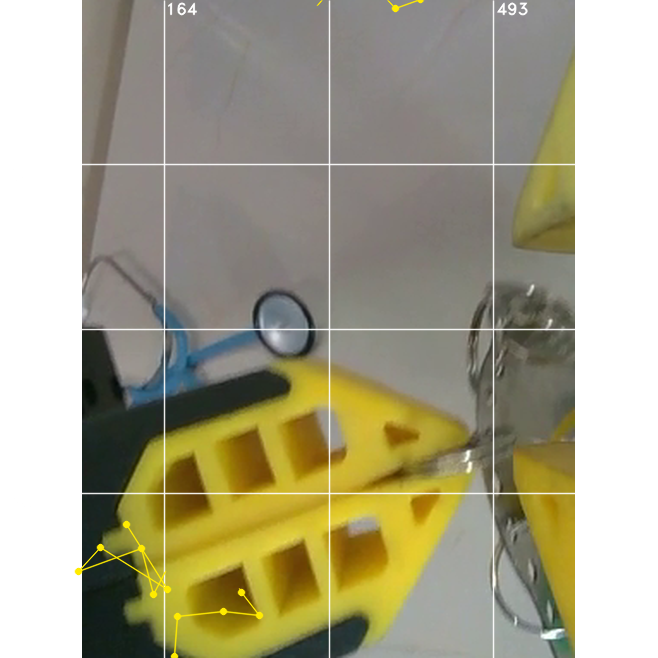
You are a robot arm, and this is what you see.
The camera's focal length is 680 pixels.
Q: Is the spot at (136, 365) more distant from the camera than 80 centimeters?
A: no
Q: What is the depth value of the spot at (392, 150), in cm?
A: 41.6 centimeters
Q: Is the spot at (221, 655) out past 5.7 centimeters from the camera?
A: yes
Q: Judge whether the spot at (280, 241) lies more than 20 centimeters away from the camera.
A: yes
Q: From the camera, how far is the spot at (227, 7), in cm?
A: 59.2 centimeters
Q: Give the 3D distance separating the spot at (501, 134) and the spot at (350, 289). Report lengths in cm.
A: 12.0 centimeters
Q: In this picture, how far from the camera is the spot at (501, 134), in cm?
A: 36.5 centimeters
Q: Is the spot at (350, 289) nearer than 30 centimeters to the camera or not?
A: no
